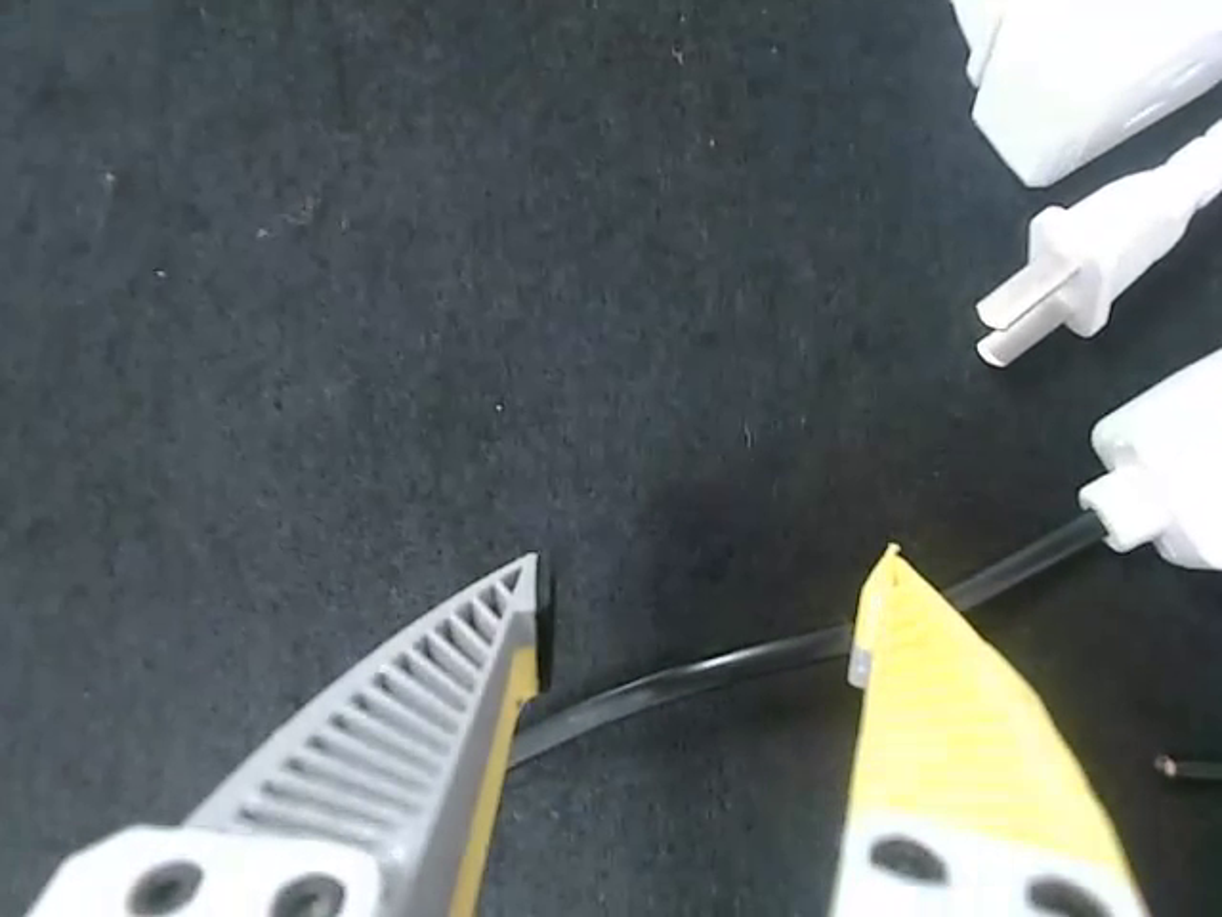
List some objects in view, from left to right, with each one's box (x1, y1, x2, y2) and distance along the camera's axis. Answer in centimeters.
- black cable: [510, 514, 1106, 768]; 15.4 cm
- white power adapter: [953, 0, 1222, 187]; 13.3 cm
- white plastic connector: [978, 122, 1222, 367]; 13.4 cm
- white plastic connector: [1079, 350, 1222, 569]; 13.3 cm
- black cable: [1153, 755, 1222, 783]; 14.2 cm

